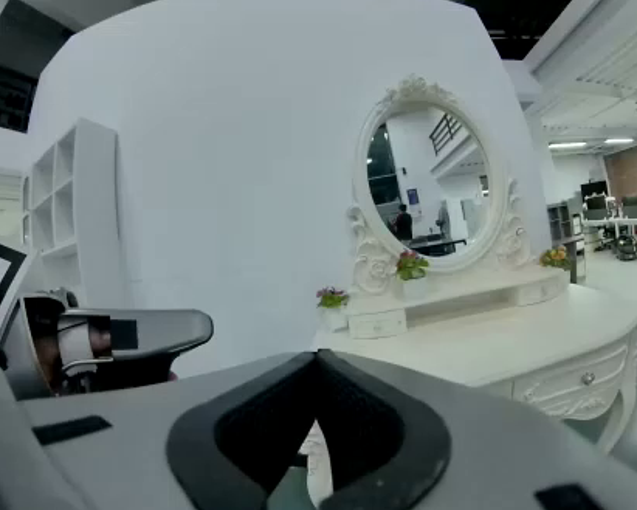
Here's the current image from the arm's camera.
the table seen at (518, 343) or pixel (149, 303) nearer to camera
The table seen at (518, 343)
Pixel (292, 197) vs pixel (470, 318): is the first one farther from the camera? Reply YES or NO.
YES
Does the gap between the lens and pixel (488, 93) exceed 40 cm? Reply YES or NO.
YES
Give the depth of pixel (457, 230) relative to the camera. Roughly is fine.
75 cm
Depth estimate for pixel (532, 258), please. Roughly is fine.
66 cm
Depth of pixel (310, 267) from the viewer? Roughly is fine.
84 cm
Estimate how far pixel (532, 258) lies from the table seen at (518, 343) in the physical scene. Roughly is fine.
40 cm
